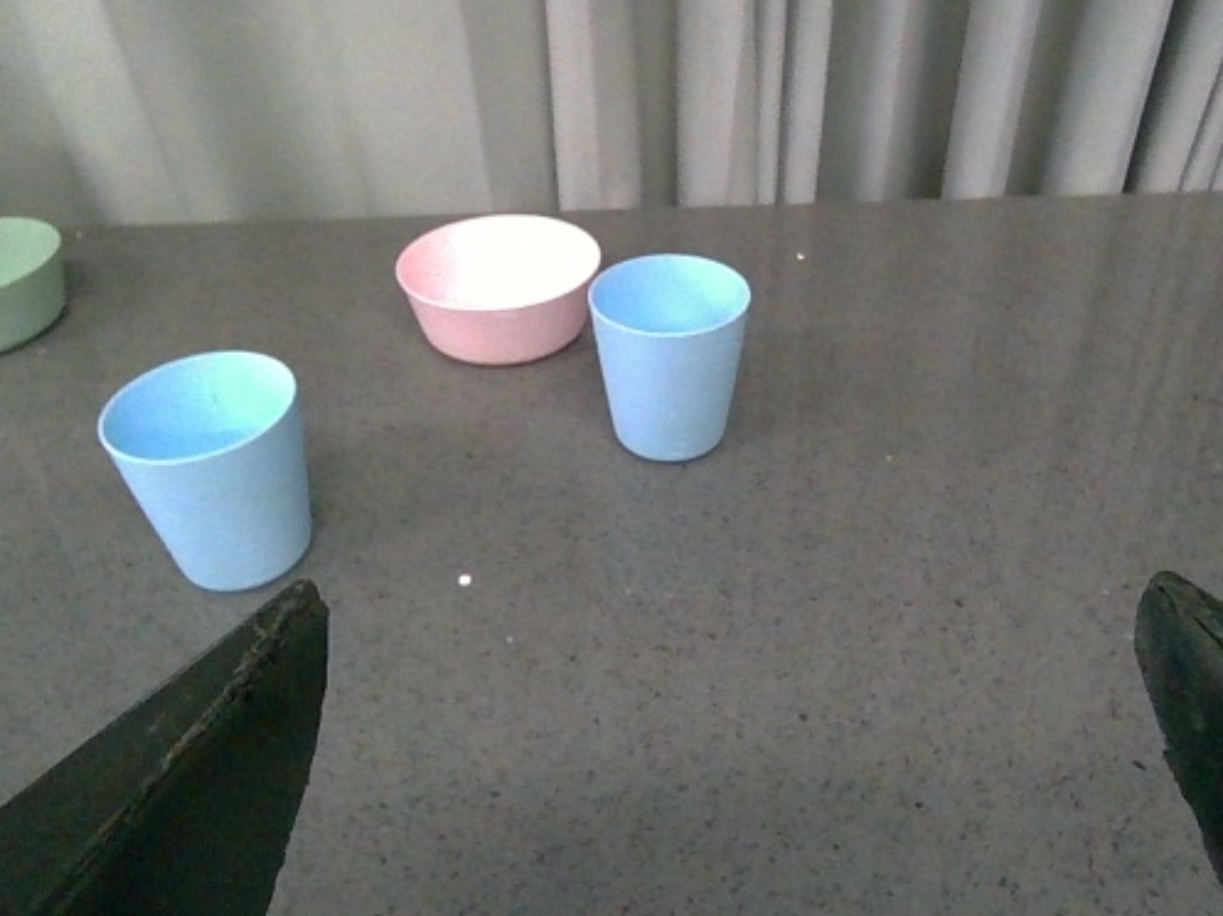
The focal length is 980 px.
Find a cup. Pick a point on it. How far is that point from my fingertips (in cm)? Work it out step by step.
Where the fingertips would meet: at (725, 603), depth: about 10.0 cm
Cup: at (180, 464), depth: about 36.9 cm
Forward = object depth - fingertip depth = 36.9 - 10.0 = 26.9 cm
Right of the fingertips: about -18.5 cm
Down from the fingertips: about 0.8 cm
Total distance = sqrt(forward^2 + right^2 + down^2) = sqrt(26.9^2 + (-18.5)^2 + 0.8^2) = 32.7 cm
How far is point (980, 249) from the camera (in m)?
0.689
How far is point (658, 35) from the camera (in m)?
0.695
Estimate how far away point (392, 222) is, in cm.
73.3
